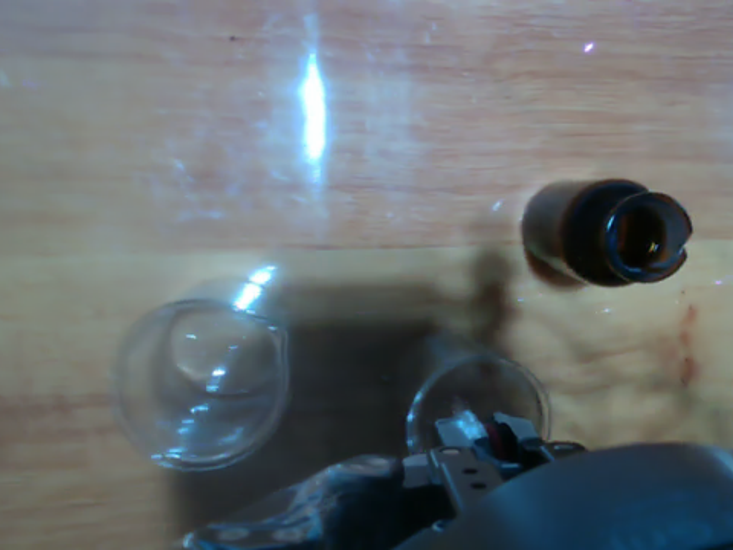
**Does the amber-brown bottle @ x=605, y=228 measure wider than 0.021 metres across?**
Yes.

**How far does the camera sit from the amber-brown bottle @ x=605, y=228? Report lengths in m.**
0.323

